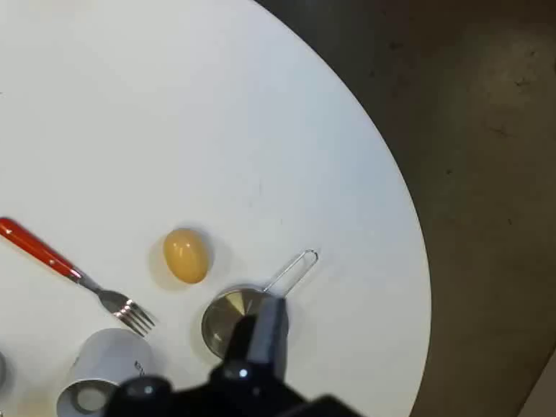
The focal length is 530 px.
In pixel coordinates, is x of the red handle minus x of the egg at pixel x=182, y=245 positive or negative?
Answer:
negative
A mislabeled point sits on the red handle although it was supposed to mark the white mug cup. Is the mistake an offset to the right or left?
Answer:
left
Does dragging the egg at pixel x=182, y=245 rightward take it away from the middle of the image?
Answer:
no
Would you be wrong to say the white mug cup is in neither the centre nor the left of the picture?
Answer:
yes
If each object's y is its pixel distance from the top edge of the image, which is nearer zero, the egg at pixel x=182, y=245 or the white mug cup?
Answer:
the egg
